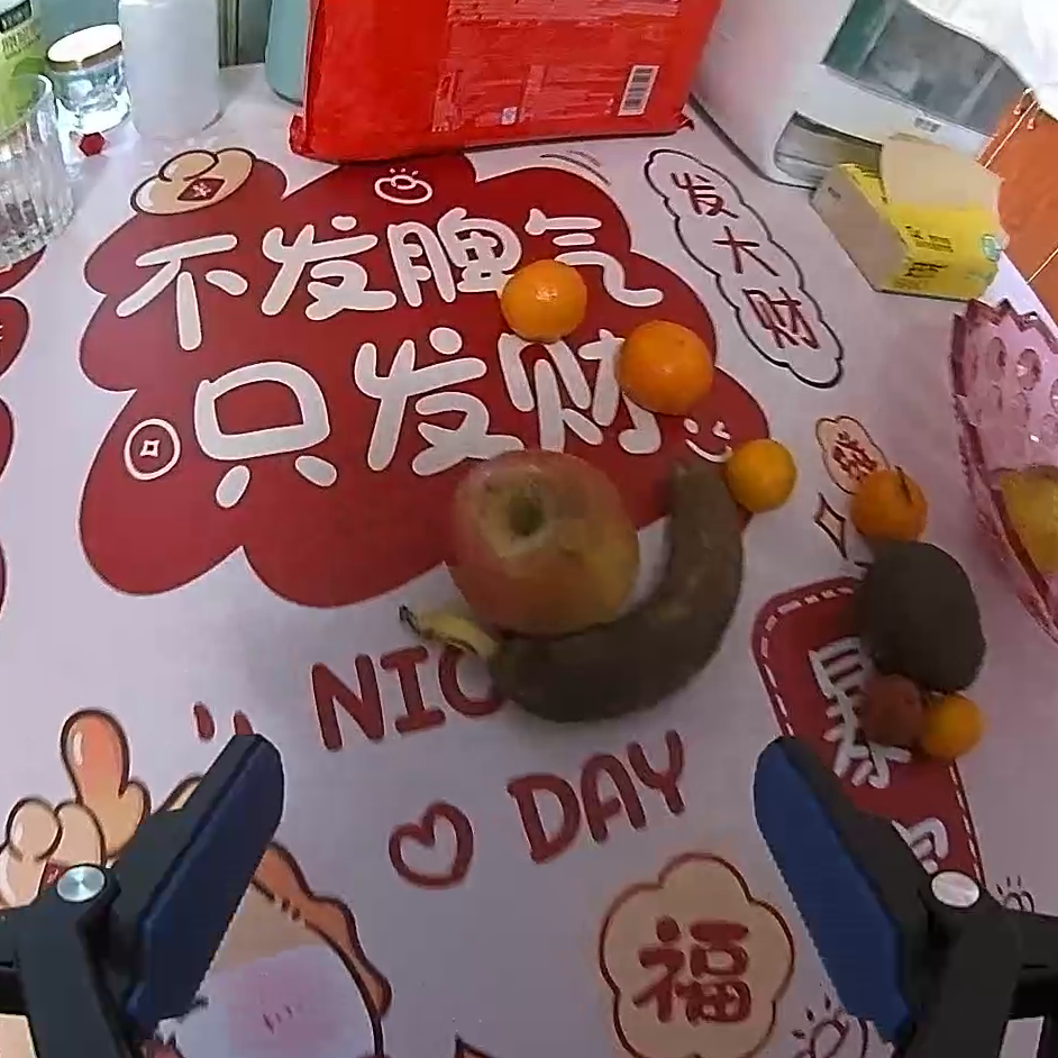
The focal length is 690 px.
**Hey, how wide's the apple near (x=544, y=543)?
A. 0.063 meters
B. 0.111 meters
C. 0.348 meters
D. 0.197 meters**
A

**Which is farther away in this picture, the browned banana near (x=662, y=621) or the white appliance near (x=875, y=26)?
A. the white appliance
B. the browned banana**
A

**Estimate how far from the lens the tissue box near (x=909, y=234) is.
A. 0.384 meters
B. 1.299 meters
C. 0.706 meters**
A

**Tell me how far into the scene the apple near (x=544, y=543) sits, measured from the camera.
A. 0.132 meters
B. 0.217 meters**
B

